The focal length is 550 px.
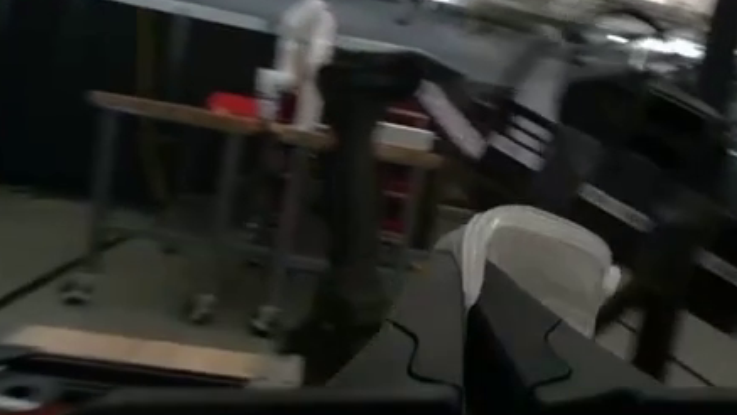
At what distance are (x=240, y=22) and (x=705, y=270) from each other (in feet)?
15.22

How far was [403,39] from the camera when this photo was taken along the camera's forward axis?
4863mm

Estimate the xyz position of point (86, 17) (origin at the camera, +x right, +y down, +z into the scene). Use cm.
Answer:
(-219.7, -148.7, 435.2)

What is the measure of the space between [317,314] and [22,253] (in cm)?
321.9

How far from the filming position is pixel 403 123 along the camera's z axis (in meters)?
2.71

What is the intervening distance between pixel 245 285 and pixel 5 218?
185.0 centimetres

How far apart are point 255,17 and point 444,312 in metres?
4.91

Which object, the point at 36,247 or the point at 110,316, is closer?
the point at 110,316

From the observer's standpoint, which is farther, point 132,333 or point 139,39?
point 139,39

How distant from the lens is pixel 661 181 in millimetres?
326

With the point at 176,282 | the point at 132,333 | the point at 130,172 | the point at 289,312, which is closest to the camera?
the point at 132,333

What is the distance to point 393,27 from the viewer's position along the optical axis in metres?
4.85

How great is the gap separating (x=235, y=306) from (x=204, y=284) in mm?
193

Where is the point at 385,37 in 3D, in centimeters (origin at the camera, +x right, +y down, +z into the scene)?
(15.5, -152.3, 484.4)

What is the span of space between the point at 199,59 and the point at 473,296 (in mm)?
4695

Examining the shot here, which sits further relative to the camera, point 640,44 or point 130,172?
point 640,44

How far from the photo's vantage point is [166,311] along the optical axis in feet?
8.95

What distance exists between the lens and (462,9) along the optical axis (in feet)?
15.98

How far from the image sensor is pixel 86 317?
2.53 metres

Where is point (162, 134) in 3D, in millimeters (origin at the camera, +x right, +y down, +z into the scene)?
(-1377, -496, 3758)

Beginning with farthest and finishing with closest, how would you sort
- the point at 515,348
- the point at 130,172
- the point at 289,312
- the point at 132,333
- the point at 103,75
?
the point at 103,75
the point at 130,172
the point at 289,312
the point at 132,333
the point at 515,348

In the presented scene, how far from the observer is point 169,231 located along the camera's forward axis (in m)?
3.27

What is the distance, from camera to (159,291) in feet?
9.80
